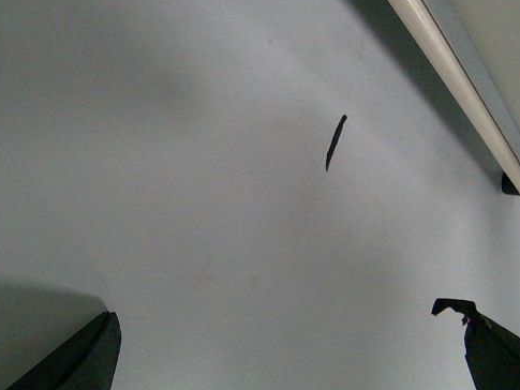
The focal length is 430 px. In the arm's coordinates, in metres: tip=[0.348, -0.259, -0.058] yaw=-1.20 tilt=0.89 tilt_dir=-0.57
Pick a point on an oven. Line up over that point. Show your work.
Oven: at (502, 58)
Where the gripper would land: (203, 295)
Error right in the image ≈ 0.087 m
Error up in the image ≈ 0.079 m
Image right, in the arm's axes = (cos(yaw), sin(yaw)) = (cos(-1.20), sin(-1.20)) = (0.362, -0.932)
Image up, in the arm's axes = (-sin(yaw), cos(yaw)) = (0.932, 0.362)
Move = error right × image right + error up × image up = 0.087 × (0.362, -0.932) + 0.079 × (0.932, 0.362) = (0.105, -0.052) m
Goal = tip + move = (0.348, -0.259) + (0.105, -0.052) = (0.453, -0.311) m
Length of the move = √(0.105² + (-0.052)²) = 0.117 m
Already lined up (within 0.02 m)? 0.117 ≥ 0.02, so no
